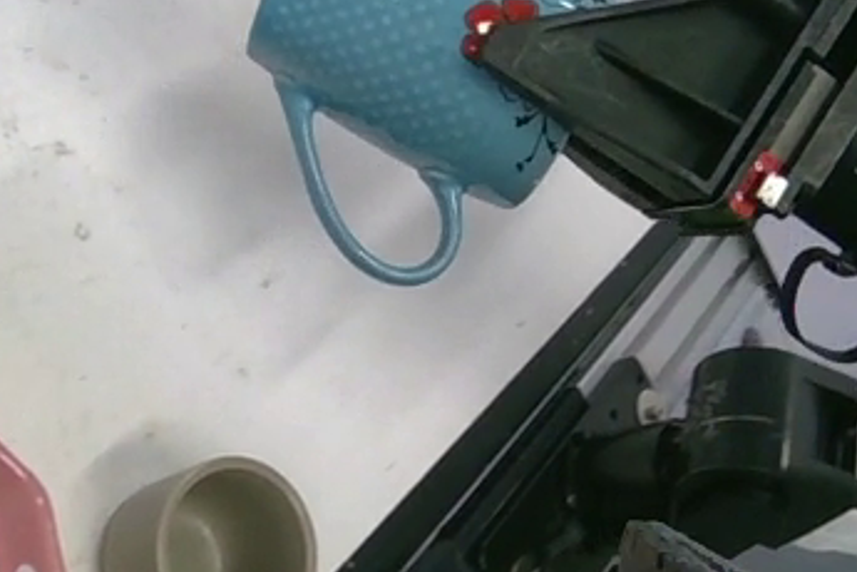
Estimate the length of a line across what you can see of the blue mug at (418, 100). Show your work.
Physical span ≈ 10.3 cm
Endpoints: (246, 45), (561, 147)
Span in the image = √((561 − 246)² + (147 − 45)²) = 331 px
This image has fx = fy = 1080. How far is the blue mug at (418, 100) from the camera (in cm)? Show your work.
Depth = focal length × physical span / span in the image = 1080 × 10.3 / 331 = 33.6 cm
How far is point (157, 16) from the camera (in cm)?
46.1
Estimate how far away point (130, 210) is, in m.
0.432
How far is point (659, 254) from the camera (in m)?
0.701
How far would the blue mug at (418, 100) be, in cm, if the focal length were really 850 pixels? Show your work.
Depth = focal length × physical span / span in the image = 850 × 10.3 / 331 = 26.5 cm
